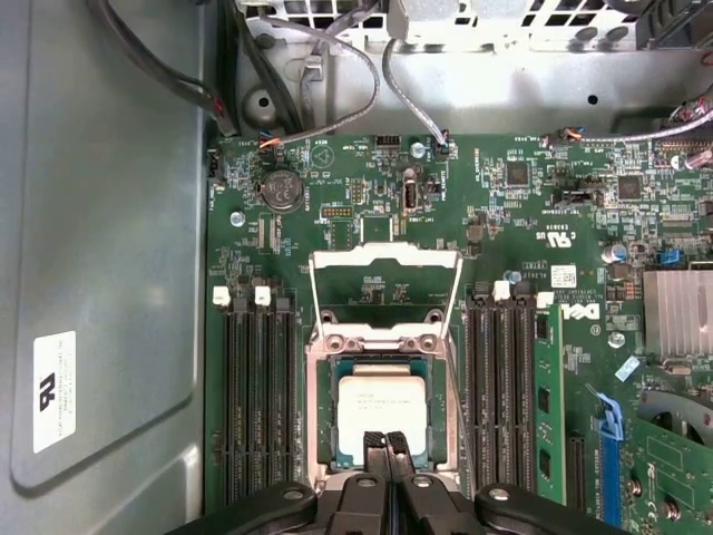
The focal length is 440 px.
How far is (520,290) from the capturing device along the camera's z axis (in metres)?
0.209

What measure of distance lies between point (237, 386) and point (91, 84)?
0.148 meters

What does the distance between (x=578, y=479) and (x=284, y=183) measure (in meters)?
0.211

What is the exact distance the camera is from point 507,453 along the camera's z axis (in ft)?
0.720

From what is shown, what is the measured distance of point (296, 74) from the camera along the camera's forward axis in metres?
0.255

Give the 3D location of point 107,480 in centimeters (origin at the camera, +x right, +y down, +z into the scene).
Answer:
(-8.2, 6.9, 14.5)

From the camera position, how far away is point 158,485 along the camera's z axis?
191mm

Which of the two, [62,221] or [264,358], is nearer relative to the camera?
[62,221]

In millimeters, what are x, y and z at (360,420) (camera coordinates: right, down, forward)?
(3, 72, 216)

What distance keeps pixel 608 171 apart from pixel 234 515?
0.772 ft

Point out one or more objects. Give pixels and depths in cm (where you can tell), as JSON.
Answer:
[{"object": "chip", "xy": [381, 406], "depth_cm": 21.6}, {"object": "socket", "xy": [326, 415], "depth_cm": 22.5}, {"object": "cover", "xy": [383, 258]}]

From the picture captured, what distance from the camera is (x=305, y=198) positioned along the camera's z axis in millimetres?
232

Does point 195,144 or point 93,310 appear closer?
point 93,310

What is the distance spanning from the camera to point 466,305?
226 millimetres

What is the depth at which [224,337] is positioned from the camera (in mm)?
223

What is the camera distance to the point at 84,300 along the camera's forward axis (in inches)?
5.27

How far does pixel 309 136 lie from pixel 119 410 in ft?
0.468

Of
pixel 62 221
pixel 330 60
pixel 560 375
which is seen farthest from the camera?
pixel 330 60
